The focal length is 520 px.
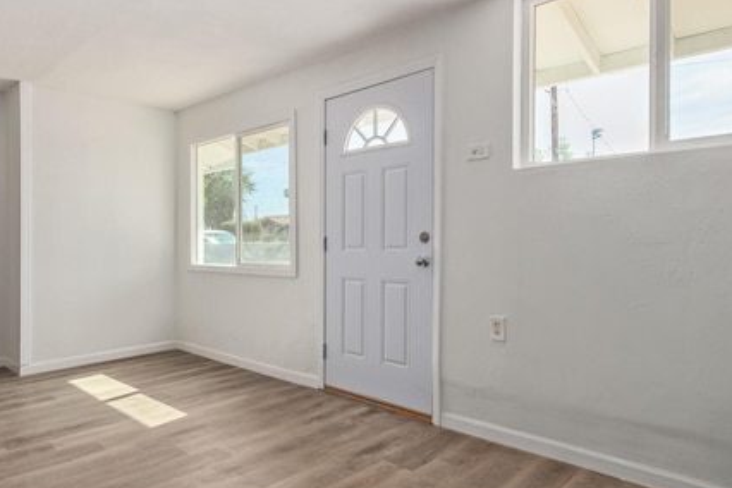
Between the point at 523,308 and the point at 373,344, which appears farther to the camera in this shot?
the point at 373,344

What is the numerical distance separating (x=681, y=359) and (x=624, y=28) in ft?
5.41

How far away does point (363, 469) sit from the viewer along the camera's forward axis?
8.53 feet

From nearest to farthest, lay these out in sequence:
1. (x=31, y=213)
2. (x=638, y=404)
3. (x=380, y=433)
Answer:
(x=638, y=404)
(x=380, y=433)
(x=31, y=213)

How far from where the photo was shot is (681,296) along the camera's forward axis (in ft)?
8.08

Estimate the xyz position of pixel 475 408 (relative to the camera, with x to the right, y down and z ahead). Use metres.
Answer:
(0.63, 0.96, 3.11)

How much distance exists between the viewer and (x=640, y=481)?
255 cm

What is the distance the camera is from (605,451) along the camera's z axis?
2.66m

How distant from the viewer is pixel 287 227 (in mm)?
4326

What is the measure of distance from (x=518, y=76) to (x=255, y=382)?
2.96m

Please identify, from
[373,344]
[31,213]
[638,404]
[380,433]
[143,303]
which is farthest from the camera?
[143,303]

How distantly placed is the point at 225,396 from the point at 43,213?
2.42 metres

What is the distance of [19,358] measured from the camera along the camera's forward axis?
4252 millimetres

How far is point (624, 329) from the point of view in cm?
262

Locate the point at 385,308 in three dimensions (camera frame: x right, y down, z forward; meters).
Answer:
(0.12, 0.44, 3.59)

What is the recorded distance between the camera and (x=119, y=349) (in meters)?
4.92

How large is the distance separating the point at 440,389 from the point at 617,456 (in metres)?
0.99

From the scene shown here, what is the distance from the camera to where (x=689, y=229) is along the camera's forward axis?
2.44 metres

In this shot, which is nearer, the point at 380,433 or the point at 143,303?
the point at 380,433

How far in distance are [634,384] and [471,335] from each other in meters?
0.87

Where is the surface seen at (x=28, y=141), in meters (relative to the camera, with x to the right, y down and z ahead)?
(-2.97, -0.90, 4.32)

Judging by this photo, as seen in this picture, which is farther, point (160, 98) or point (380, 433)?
point (160, 98)

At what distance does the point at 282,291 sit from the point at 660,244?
2.76m
